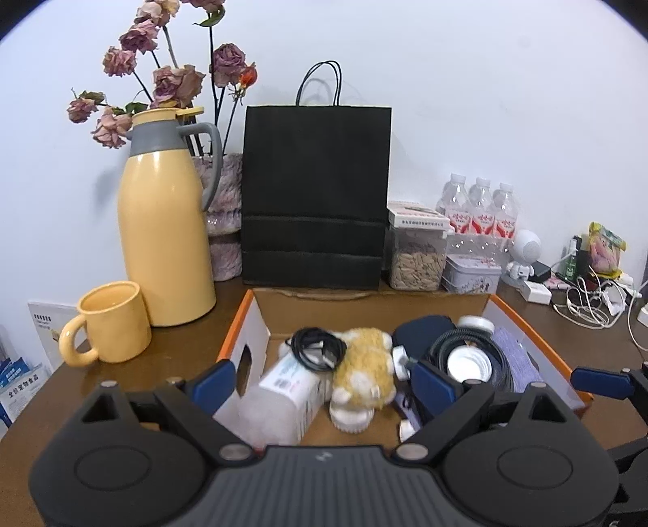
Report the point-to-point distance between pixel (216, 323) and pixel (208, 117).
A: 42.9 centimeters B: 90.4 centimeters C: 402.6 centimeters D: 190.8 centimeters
A
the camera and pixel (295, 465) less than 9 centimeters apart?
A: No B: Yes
B
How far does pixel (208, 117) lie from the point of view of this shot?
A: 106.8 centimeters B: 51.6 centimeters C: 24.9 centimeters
B
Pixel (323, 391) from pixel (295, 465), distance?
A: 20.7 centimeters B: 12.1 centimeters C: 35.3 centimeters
A
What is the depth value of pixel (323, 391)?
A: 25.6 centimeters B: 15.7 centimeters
A
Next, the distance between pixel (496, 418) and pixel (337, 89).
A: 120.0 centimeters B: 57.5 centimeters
B
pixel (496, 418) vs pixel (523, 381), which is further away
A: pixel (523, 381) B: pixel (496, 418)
A
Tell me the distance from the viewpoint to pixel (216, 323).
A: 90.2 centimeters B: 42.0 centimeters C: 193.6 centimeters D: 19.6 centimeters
B
